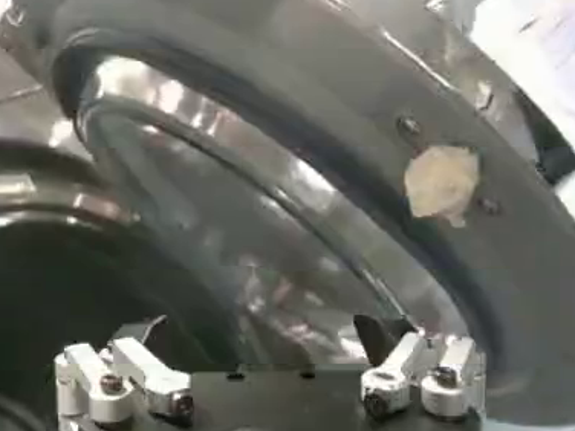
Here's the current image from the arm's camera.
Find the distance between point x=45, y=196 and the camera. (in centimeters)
52 centimeters
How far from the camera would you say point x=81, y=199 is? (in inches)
21 inches
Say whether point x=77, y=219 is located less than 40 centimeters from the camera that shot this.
No
